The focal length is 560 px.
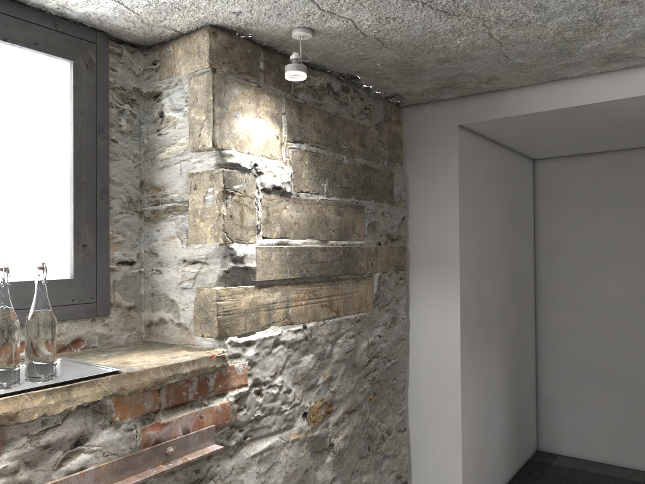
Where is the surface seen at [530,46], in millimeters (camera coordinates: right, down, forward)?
(775, -728, 2080)

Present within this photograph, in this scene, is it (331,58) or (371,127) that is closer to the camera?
(331,58)

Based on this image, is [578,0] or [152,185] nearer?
[578,0]

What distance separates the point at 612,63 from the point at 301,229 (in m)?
1.44

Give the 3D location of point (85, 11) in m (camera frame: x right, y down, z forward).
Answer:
(-0.74, -0.72, 1.75)

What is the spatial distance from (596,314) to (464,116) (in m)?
1.78

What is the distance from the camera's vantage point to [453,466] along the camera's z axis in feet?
9.12

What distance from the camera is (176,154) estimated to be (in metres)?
1.94

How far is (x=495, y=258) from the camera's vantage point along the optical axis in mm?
3208

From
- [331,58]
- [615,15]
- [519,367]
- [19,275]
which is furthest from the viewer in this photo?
[519,367]

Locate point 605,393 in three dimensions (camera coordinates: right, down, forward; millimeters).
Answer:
(1830, 981, 3618)

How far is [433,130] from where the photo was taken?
2.86 meters

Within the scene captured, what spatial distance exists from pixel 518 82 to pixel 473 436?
1.77 meters

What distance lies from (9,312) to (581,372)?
137 inches

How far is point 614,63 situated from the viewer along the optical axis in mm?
2280

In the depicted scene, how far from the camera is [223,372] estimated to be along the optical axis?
1815 mm

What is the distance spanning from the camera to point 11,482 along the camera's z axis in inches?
50.3

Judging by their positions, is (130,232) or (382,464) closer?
(130,232)

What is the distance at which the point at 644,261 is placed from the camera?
3.49m

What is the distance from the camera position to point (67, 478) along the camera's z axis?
1.36m

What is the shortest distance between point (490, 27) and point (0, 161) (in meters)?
1.62

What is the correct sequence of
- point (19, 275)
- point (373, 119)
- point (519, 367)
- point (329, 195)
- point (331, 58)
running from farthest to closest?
point (519, 367) > point (373, 119) > point (329, 195) > point (331, 58) > point (19, 275)

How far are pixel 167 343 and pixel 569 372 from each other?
2.89m
